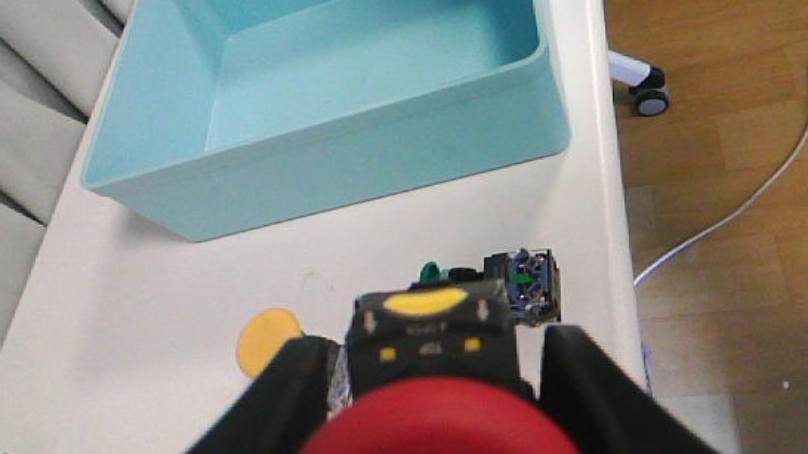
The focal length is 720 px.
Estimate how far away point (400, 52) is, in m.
0.560
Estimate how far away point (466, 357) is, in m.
0.097
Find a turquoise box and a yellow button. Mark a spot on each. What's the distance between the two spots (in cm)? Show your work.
Turquoise box: pixel (339, 48), depth ≈ 59.0 cm
Yellow button: pixel (273, 327), depth ≈ 37.7 cm
Difference in the image plane ≈ 17.9 cm
Depth difference = 59.0 - 37.7 = 21.3 cm
Total distance = sqrt(difference in the image plane^2 + depth difference^2) = sqrt(17.9^2 + 21.3^2) = 27.8 cm
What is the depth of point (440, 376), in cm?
9.3
